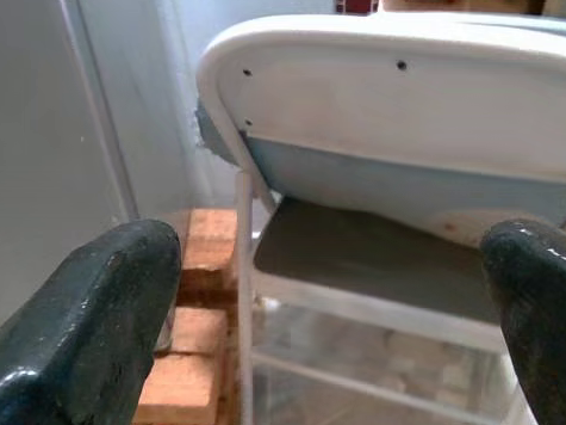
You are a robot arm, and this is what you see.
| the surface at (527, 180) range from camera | 49 centimeters |
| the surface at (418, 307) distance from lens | 60 centimeters |
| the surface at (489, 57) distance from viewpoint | 37 centimeters |
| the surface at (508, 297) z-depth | 9 centimeters |
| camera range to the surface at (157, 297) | 9 centimeters |
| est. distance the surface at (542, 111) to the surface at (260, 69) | 25 centimeters |
